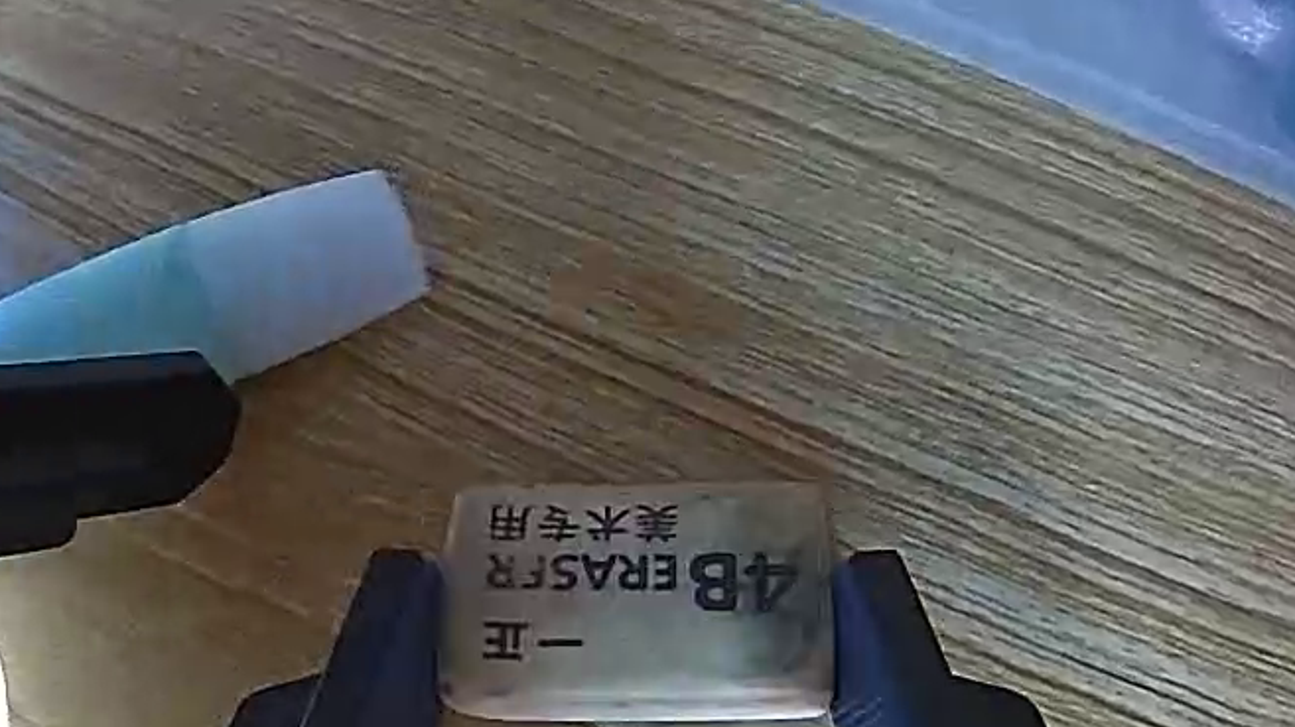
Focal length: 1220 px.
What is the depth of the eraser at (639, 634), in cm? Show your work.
True span ≈ 2.4 cm
Opposite edges: (638, 484), (641, 719)
Apparent span = √((641 - 638)² + (719 - 484)²) = 235 px
Distance from the camera = focal length · true span / apparent span = 1220 · 2.4 / 235 = 12.5 cm
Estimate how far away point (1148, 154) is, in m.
0.17
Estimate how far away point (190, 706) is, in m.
0.12
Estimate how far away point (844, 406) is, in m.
0.15
